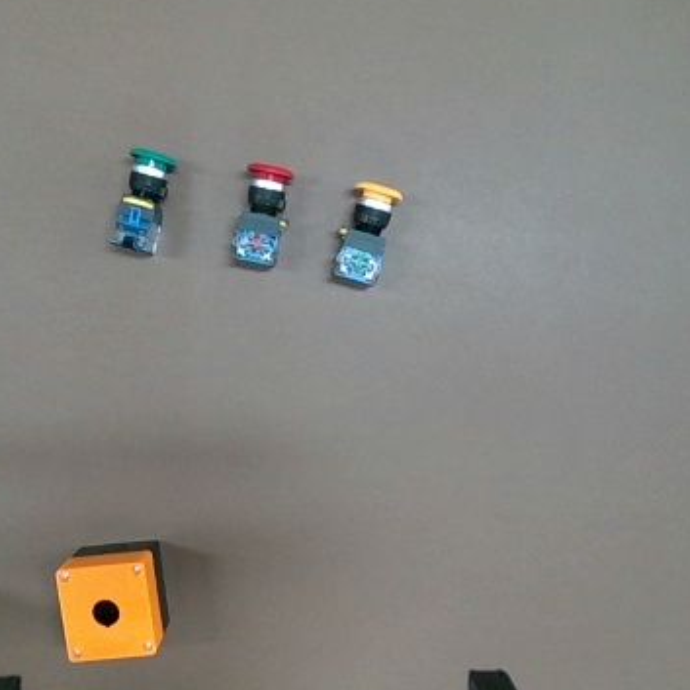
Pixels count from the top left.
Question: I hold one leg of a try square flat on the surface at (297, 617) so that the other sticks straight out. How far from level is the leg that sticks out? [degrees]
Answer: 90°

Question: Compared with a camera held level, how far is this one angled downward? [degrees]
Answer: 86°

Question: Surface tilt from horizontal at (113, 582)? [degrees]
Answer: 1°

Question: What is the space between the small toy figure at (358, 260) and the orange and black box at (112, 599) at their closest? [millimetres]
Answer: 265 mm

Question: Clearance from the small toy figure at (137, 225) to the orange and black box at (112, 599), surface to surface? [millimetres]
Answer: 241 mm

